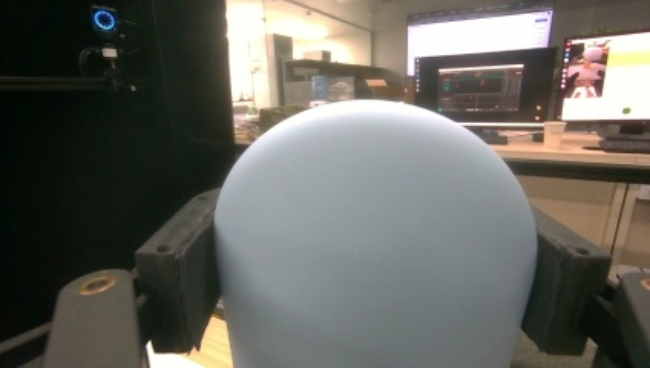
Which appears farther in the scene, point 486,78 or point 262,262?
point 486,78

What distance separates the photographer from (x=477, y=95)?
1605 mm

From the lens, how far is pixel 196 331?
0.242ft

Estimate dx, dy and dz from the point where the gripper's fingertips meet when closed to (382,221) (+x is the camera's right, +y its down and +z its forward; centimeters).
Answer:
(0.3, -0.1, -4.5)

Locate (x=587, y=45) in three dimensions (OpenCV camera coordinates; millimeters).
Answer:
(1085, -575, 1356)

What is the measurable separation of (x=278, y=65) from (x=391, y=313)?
5.304 m

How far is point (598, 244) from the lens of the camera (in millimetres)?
1268

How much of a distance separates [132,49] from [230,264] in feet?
4.439

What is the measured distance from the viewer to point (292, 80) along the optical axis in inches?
199.09

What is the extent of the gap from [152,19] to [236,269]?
52.88 inches

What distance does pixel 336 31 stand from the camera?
4774 millimetres

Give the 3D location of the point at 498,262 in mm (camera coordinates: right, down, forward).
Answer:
(37, 16, 69)

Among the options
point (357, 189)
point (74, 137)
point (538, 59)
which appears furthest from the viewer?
point (538, 59)

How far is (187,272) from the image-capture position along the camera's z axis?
6.9cm

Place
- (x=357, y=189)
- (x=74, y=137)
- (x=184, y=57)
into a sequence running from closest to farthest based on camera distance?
(x=357, y=189) → (x=74, y=137) → (x=184, y=57)

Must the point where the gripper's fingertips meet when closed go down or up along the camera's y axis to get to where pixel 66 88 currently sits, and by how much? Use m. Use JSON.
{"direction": "up", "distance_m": 0.310}

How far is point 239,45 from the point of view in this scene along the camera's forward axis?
15.267 ft

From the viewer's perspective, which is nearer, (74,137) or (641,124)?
(74,137)

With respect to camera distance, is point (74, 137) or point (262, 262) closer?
point (262, 262)

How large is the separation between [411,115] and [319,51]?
5.234 metres

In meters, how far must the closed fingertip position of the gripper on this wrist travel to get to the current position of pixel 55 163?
1.281

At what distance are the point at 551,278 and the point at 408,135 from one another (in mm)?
44

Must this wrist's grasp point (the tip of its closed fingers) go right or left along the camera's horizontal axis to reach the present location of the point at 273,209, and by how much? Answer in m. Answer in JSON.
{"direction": "left", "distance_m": 0.020}

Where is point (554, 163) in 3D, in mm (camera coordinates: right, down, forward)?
(586, -56, 840)

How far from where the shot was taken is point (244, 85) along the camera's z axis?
4791mm

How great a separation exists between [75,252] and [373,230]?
136.8 cm

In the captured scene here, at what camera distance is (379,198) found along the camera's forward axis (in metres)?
0.068
